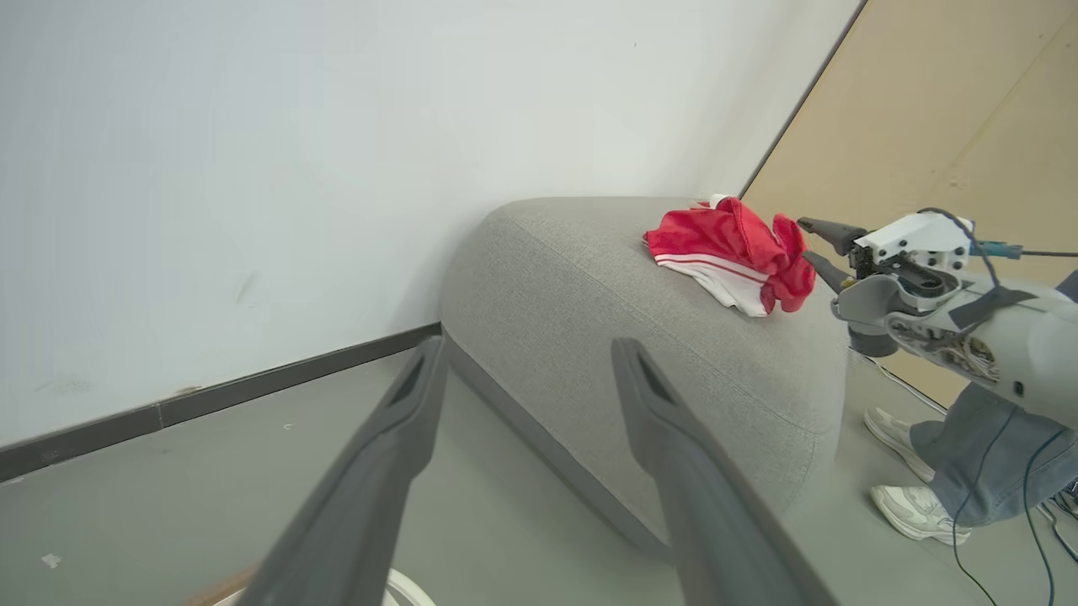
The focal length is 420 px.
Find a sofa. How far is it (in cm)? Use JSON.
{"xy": [584, 292], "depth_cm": 51.7}
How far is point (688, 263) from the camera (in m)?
0.54
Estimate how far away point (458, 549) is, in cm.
51.5
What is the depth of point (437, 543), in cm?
51.1
